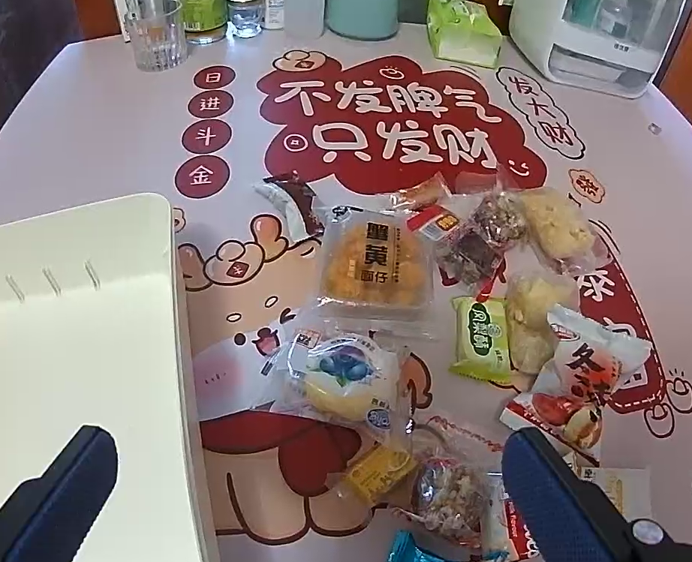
When you look at this photo, can you tell me which of the two, the point at column 537, row 495 or the point at column 214, row 284, is positioned farther away from the camera that took it? Reply in plain English.
The point at column 214, row 284 is further.
Estimate the true distance between the point at column 652, row 232 and the point at column 214, row 284. A rough figure will do. Reply in plain English.
~494 mm
Depth estimate for the point at column 284, row 356, please. A rough figure will do. Reply in plain English.
Close to 305 mm.
If you measured from the camera, would the point at column 652, row 232 or the point at column 572, row 136 be closer? Reply in plain English.
Looks like the point at column 652, row 232.
